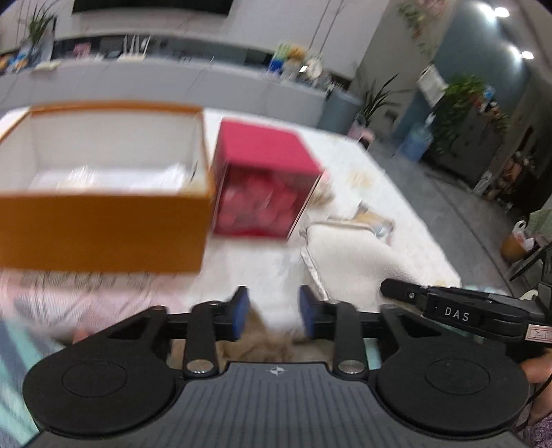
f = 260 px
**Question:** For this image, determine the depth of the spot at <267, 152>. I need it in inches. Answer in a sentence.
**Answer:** The spot at <267, 152> sits about 11.7 inches away.

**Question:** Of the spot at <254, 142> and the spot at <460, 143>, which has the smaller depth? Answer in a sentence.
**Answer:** It looks like the spot at <254, 142> is nearer.

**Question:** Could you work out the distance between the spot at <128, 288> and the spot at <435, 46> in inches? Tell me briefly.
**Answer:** Somewhere around 119.0 inches.

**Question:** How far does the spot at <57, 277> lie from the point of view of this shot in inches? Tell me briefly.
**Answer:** Estimated at 8.3 inches.

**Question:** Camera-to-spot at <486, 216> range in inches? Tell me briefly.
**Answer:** 95.5 inches.

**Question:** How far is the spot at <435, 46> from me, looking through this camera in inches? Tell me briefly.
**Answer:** 68.4 inches.

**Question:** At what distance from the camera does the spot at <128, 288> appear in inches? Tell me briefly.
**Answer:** 9.6 inches from the camera.

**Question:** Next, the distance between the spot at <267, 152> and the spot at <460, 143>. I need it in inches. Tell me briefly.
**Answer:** Straight line: 124.5 inches.

